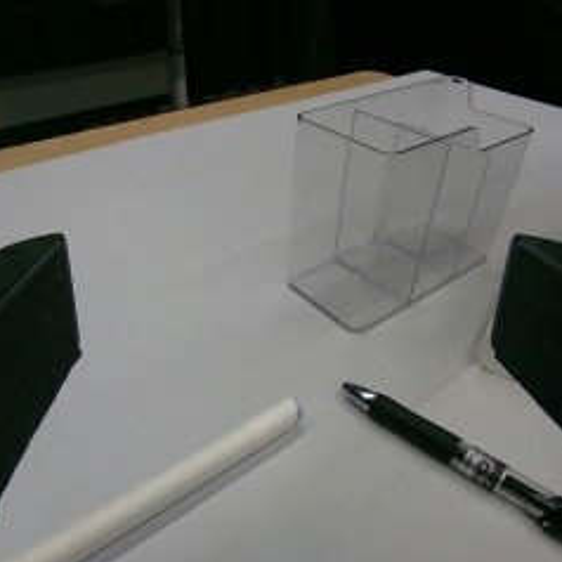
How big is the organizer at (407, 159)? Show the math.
True size ≈ 13.1 cm
Opposite edges: (402, 309), (416, 82)
Size in the image = √((416 − 402)² + (309 − 82)²) = 227 px
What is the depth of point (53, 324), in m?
0.089
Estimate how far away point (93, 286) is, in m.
0.304
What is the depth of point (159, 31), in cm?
188.0
